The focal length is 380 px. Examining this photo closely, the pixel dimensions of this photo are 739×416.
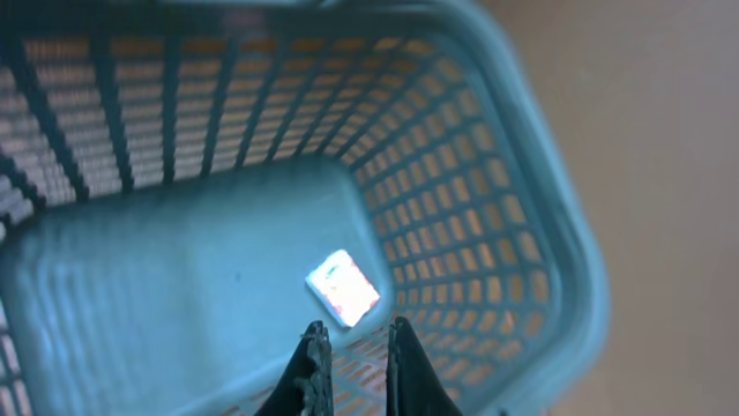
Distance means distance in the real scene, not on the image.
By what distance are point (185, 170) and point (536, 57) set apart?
1.521 ft

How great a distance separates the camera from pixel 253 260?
1.342 ft

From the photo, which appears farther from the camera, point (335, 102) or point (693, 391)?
point (693, 391)

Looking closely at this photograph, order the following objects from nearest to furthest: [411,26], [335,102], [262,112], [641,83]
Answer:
[411,26] < [262,112] < [335,102] < [641,83]

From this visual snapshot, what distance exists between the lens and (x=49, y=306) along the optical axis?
0.317 m

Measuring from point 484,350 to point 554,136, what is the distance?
0.337 meters

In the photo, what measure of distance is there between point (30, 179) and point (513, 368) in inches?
15.19

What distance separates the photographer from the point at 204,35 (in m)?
0.231

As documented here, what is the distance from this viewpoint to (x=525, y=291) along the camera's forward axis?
321 mm

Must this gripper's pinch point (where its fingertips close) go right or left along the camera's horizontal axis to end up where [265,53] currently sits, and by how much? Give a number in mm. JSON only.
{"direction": "left", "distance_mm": 75}

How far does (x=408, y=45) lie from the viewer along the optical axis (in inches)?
12.92

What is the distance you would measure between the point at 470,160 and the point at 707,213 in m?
0.267

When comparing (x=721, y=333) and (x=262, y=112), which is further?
(x=721, y=333)

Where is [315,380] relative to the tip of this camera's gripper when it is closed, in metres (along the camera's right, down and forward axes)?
(-0.009, -0.003, -0.030)

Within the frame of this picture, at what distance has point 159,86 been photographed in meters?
0.255

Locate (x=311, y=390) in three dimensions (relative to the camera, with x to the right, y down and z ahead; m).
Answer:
(-0.010, 0.031, 0.063)

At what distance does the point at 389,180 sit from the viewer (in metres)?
0.440

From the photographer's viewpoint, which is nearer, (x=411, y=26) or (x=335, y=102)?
(x=411, y=26)

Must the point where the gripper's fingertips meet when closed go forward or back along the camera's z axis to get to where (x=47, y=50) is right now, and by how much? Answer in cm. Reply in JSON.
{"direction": "forward", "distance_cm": 10.3}

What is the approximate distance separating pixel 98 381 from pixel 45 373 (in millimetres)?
39

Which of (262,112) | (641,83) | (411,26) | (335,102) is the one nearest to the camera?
(411,26)

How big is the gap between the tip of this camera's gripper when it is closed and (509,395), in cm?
16.7

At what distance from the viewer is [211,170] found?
40.4cm

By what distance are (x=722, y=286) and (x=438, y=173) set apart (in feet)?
1.063

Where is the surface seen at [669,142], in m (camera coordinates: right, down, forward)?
(0.326, -0.072, 0.405)

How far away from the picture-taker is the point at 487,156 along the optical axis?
1.120 feet

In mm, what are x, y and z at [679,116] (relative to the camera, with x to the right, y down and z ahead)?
(327, -98, 393)
